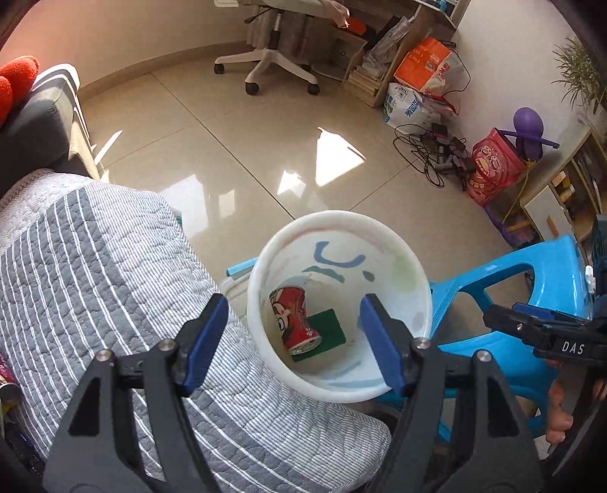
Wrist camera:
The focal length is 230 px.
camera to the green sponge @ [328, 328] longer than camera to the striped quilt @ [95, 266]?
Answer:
Yes.
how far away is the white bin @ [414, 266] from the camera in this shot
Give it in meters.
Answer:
0.227 m.
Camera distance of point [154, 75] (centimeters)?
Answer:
89.0 cm.
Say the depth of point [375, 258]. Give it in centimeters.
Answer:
27.5 cm.
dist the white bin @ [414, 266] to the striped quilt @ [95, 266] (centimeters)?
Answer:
35.0 cm.
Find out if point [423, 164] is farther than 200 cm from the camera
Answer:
No.
